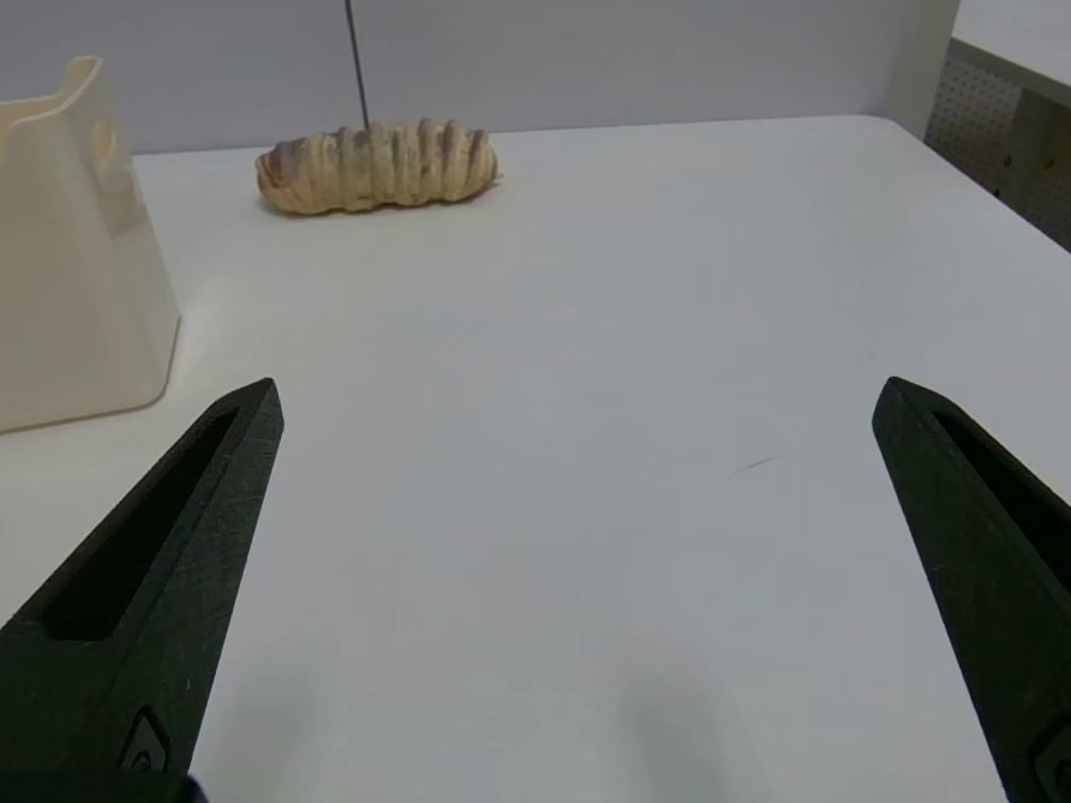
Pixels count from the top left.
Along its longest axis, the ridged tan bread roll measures six inches.
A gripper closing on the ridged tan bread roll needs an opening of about two inches.
